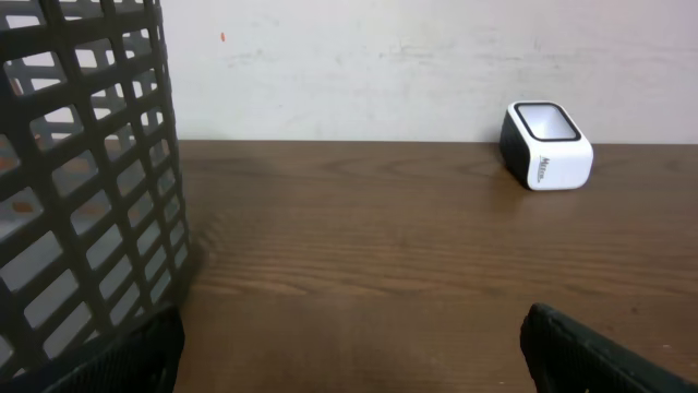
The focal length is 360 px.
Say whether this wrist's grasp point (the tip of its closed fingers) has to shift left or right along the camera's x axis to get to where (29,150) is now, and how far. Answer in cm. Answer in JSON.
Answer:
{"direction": "left", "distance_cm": 13.0}

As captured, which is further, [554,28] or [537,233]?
[554,28]

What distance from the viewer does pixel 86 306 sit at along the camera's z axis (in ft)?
0.617

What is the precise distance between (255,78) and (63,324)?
46.3 cm

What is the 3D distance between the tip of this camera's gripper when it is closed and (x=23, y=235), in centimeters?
14.5

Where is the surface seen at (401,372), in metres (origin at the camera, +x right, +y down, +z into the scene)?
(0.037, 0.129, 0.259)

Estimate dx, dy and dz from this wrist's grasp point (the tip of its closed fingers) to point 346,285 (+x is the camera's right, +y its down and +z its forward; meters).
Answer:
(-0.004, 0.049, 0.239)

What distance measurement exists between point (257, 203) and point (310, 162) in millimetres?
130

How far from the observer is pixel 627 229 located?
1.322 feet

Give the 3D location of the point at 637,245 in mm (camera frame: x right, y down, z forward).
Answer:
(310, 52, 380)

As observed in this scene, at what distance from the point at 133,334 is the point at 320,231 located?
0.329 m

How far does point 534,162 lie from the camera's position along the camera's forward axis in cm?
45.4

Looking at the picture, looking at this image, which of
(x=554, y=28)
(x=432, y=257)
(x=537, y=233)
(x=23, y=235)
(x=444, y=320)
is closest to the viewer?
(x=23, y=235)

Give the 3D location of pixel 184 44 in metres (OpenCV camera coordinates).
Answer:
(-0.255, -0.234, 0.537)

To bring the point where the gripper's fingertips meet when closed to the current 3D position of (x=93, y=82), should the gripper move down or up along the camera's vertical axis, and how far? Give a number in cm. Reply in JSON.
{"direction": "up", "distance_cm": 9.0}

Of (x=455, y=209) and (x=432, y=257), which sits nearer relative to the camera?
(x=432, y=257)

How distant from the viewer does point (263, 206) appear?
449mm

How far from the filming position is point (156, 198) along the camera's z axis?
0.243 m

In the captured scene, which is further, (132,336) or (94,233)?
(94,233)

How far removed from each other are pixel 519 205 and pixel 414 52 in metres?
0.275

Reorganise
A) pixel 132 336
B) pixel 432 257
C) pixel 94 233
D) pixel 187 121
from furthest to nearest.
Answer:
pixel 187 121
pixel 432 257
pixel 94 233
pixel 132 336

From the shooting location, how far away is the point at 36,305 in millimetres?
158

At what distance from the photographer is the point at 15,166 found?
0.138 metres

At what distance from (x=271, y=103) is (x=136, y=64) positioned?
0.386 meters

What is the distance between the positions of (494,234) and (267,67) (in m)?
0.411

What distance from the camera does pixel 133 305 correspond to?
23.1 cm

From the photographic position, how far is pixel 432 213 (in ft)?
1.426
